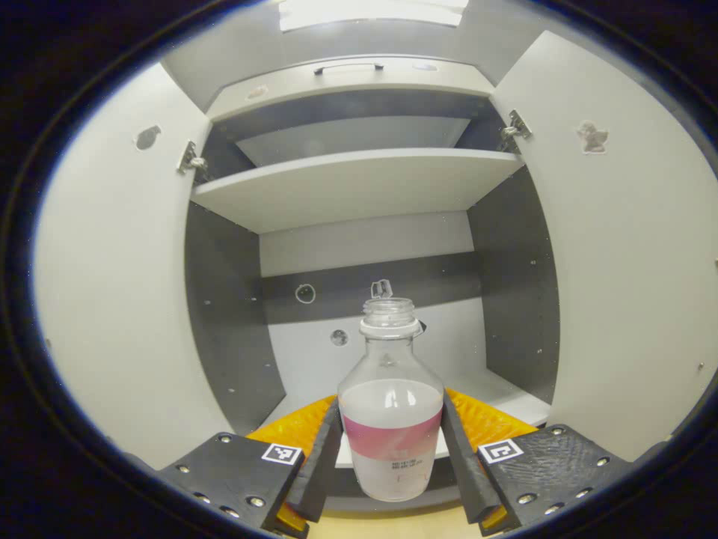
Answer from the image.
1. how far away is the spot at pixel (x=489, y=390) from the camera in this shot
I need it in centimeters. Round it. Don't use digits.
Forty centimetres.
2. How far does the camera sit from the spot at pixel (x=462, y=423) in centimeters? Round it. Don't use digits.
Nine centimetres.
3. I'd like the distance from the camera to the cabinet at (x=225, y=299). I need it in centimeters. Round it. Don't use digits.
Thirty-nine centimetres.
